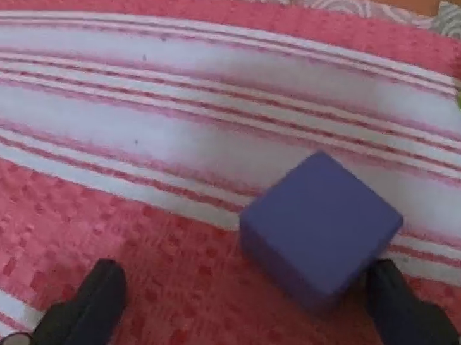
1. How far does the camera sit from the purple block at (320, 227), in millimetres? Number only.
113
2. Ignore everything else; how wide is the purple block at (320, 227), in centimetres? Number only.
3.8
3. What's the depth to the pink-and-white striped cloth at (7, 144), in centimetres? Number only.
15.9
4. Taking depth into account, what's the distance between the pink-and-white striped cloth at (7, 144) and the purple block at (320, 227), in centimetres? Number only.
14.5
